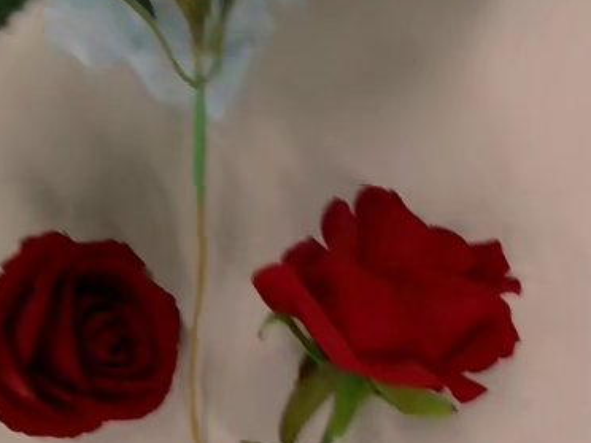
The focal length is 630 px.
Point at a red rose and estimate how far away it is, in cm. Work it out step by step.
Location: (397, 294)
Edge pixels: (295, 246), (513, 350)
Apparent size = √((513 − 295)² + (350 − 246)²) = 242 px
True size ≈ 8.3 cm
Distance from the camera = focal length × true size ÷ apparent size = 630 × 8.3 ÷ 242 = 21.6 cm
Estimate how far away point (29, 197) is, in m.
0.289
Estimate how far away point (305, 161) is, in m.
0.262
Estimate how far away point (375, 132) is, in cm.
25.4
